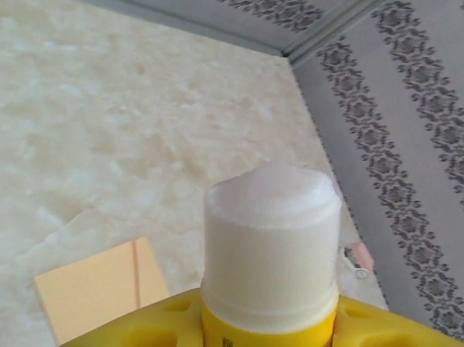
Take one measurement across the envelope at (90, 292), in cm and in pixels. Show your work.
Real size ≈ 10.5 cm
Edges: (47, 310), (158, 266)
Size in pixels = √((158 − 47)² + (310 − 266)²) = 119 px
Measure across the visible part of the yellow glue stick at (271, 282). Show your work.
Real size ≈ 2.4 cm
Edges: (202, 281), (336, 284)
Size in pixels = √((336 − 202)² + (284 − 281)²) = 134 px
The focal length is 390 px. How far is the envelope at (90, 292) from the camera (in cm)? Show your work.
Depth = focal length × real size / size in pixels = 390 × 10.5 / 119 = 34.4 cm
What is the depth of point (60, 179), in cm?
35.3
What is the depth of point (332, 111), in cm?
80.2
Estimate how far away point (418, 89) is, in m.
0.69
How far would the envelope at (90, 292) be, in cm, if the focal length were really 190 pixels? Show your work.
Depth = focal length × real size / size in pixels = 190 × 10.5 / 119 = 16.8 cm
